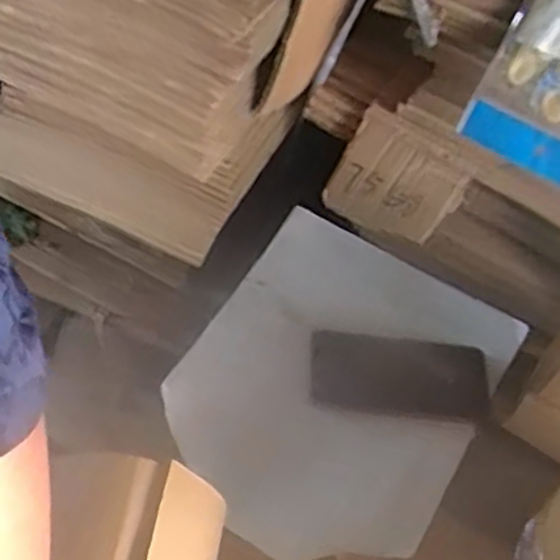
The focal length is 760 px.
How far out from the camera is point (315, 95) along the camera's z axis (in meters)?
0.775

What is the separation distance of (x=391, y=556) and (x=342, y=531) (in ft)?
0.143

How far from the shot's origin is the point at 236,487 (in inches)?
24.46

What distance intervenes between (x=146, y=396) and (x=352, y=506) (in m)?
0.389

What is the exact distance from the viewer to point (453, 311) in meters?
0.719

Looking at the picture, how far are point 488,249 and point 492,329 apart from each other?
7.4cm

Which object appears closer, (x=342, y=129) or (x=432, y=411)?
(x=432, y=411)

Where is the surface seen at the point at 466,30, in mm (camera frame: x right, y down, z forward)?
(149, -197, 644)

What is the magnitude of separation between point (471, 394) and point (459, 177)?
0.652 feet

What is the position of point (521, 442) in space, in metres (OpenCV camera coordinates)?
(0.209, 0.141, 0.652)

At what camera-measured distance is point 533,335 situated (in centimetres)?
70.2

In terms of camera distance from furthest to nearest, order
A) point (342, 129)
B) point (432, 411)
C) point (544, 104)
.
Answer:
point (342, 129)
point (432, 411)
point (544, 104)

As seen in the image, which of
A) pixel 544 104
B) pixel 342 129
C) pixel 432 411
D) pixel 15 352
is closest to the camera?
pixel 15 352

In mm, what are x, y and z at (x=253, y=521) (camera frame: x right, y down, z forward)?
(-21, 199, 607)

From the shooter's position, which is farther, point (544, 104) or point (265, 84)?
point (265, 84)

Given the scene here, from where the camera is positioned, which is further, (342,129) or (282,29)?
(342,129)

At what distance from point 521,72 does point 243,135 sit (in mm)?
262

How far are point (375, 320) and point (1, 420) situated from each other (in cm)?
47.9

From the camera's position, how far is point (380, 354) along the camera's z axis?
2.293 ft

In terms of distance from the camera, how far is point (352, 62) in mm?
770

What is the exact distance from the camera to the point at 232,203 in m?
0.775

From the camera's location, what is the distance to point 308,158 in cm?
78.4

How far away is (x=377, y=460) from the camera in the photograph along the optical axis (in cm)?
63.8
